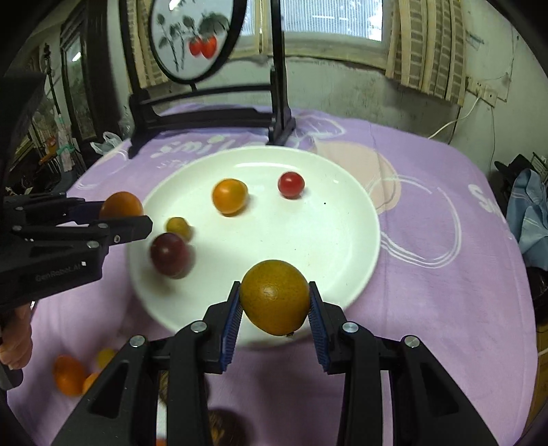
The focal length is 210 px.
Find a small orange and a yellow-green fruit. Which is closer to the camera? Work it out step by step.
Small orange: pixel (229, 196), depth ~ 21.4 cm
Yellow-green fruit: pixel (274, 299), depth ~ 9.8 cm
Depths: 9.8 < 21.4
Closer to the camera: yellow-green fruit
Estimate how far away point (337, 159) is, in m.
0.289
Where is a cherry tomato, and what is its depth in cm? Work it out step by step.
Pixel: (290, 183)
Edges: (281, 175), (300, 194)
Size in pixels = sqrt((300 - 281)**2 + (194 - 175)**2) = 27 px
Real size ~ 3.0 cm
Distance from the camera = focal length * real size / size in pixels = 210 * 3.0 / 27 = 23.3 cm
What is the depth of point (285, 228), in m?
0.221
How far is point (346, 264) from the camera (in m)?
0.177
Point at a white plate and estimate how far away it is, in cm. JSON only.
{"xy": [326, 233], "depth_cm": 21.4}
